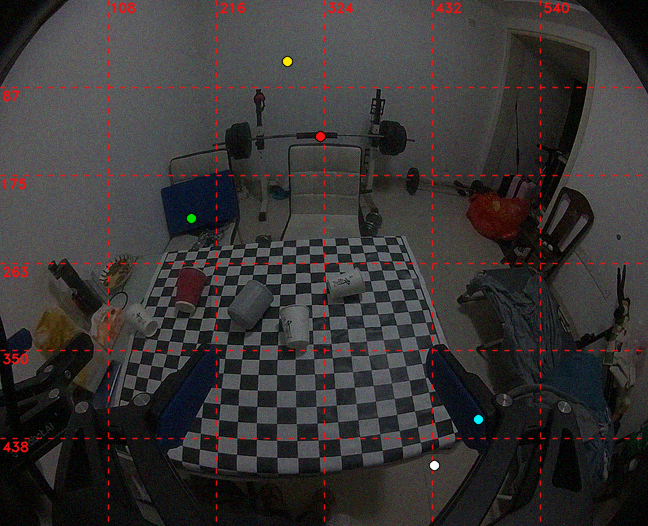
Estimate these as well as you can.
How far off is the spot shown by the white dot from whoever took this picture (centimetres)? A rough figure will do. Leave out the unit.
87
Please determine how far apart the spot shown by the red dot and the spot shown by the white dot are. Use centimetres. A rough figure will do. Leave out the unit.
233
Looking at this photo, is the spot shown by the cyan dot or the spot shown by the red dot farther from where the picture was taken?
spot shown by the red dot
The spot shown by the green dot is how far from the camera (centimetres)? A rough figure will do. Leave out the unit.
131
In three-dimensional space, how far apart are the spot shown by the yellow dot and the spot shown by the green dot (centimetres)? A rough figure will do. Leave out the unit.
158
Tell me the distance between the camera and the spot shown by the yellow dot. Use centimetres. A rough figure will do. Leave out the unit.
154
